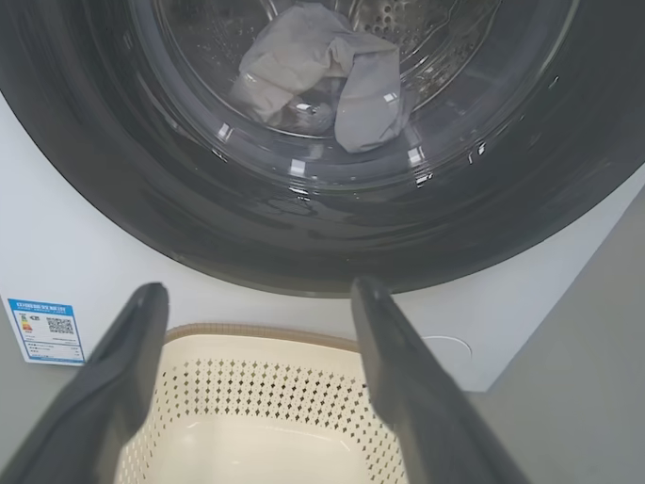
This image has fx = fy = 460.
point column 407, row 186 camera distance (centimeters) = 37
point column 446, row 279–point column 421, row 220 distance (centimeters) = 6
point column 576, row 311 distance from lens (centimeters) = 78
